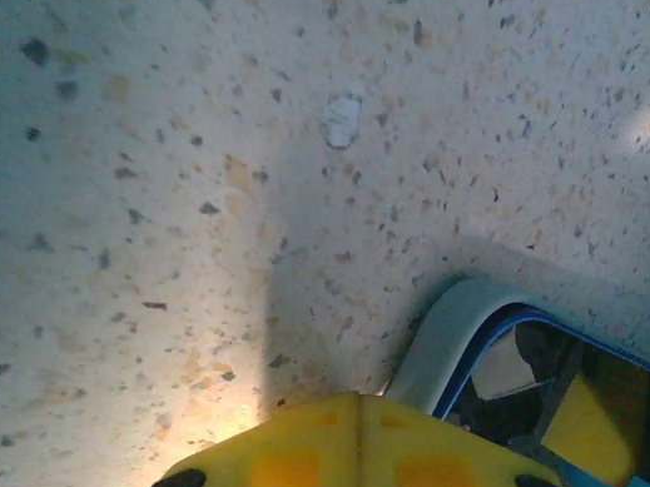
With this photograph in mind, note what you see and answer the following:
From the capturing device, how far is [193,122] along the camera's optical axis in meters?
0.064

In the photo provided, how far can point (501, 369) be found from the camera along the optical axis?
0.119 m

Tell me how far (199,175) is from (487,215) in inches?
2.45

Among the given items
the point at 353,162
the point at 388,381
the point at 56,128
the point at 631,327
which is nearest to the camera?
the point at 56,128

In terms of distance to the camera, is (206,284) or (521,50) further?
(521,50)

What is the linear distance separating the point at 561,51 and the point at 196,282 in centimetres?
8.7

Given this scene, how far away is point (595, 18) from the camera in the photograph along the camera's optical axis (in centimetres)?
10.2

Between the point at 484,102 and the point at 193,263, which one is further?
the point at 484,102

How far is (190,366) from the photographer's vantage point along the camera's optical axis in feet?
0.243

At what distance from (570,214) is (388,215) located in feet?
0.198

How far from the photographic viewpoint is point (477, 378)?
115mm

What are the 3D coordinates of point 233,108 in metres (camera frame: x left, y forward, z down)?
(0.012, 0.066, -0.018)

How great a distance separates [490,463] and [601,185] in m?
0.090

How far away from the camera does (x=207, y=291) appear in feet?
0.235

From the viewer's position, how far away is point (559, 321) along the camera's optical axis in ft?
0.339

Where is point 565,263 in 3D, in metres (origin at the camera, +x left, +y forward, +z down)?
(-0.064, 0.125, 0.005)

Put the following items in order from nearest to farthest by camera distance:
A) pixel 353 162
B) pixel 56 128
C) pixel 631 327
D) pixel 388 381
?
pixel 56 128
pixel 353 162
pixel 388 381
pixel 631 327

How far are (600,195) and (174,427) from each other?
0.378ft

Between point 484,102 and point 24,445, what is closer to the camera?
point 24,445

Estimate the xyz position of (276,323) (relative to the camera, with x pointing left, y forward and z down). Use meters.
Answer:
(0.008, 0.080, 0.013)

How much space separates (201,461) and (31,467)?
0.072 ft

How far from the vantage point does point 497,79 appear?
0.091m

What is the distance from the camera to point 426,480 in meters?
0.063
